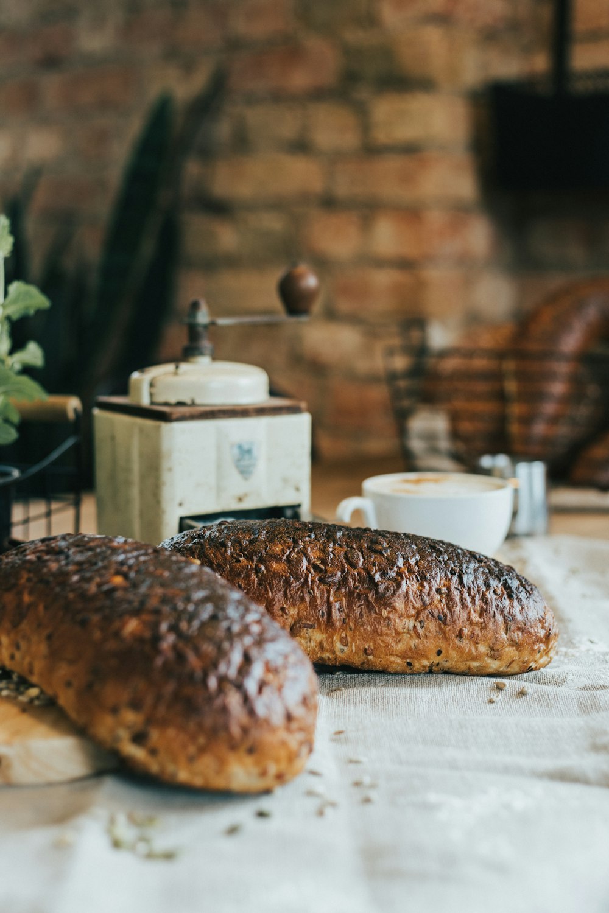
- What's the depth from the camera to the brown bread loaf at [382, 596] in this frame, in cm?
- 82.1 cm
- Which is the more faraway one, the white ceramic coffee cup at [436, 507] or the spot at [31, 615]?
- the white ceramic coffee cup at [436, 507]
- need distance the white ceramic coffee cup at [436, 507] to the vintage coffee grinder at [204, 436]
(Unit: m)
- 0.162 m
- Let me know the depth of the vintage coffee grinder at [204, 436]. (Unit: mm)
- 957 mm
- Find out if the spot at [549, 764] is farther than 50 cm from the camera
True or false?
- true
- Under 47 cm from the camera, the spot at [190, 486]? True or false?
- false
